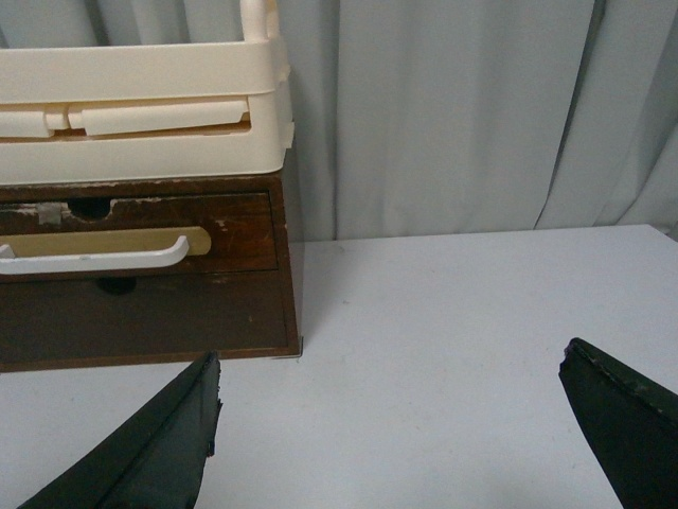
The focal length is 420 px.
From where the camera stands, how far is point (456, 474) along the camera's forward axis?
1.174 feet

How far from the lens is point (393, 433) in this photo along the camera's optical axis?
1.296 feet

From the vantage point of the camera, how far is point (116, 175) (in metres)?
0.359

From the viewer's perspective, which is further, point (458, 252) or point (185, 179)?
point (458, 252)

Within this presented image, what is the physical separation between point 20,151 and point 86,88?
8.1 cm

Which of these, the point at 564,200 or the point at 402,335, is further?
the point at 564,200

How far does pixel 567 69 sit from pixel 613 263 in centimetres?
29.5

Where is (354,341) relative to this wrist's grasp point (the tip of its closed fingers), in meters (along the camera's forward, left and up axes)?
(0.403, -0.010, -0.076)

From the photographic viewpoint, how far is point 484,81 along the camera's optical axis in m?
0.570

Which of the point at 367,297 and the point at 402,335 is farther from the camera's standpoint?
the point at 367,297

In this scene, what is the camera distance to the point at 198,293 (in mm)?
423

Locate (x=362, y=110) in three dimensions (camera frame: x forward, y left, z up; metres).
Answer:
(0.585, -0.032, 0.207)

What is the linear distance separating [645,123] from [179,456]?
773 mm

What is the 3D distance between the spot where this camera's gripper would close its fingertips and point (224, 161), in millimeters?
299

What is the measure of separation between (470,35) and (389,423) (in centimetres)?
48.0

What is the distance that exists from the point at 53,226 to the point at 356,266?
39.6 centimetres

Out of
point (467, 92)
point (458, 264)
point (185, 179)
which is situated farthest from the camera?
point (458, 264)

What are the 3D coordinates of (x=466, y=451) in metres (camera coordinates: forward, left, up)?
(0.377, -0.114, -0.172)

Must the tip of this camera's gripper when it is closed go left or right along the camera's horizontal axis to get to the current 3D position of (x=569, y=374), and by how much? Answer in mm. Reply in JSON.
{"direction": "right", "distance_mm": 46}

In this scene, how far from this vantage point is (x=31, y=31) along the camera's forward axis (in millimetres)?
499

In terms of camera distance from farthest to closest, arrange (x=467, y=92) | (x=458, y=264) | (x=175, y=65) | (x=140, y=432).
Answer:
(x=458, y=264)
(x=467, y=92)
(x=175, y=65)
(x=140, y=432)

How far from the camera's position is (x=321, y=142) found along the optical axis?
614 millimetres

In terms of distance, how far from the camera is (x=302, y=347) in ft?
1.619

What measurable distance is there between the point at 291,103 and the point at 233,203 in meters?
0.264

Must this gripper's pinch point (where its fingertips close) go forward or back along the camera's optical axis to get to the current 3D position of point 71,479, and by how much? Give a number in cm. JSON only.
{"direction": "back", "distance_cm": 3.7}

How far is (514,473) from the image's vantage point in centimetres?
35.8

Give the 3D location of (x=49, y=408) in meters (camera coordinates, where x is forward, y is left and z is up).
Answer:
(0.424, 0.295, -0.151)
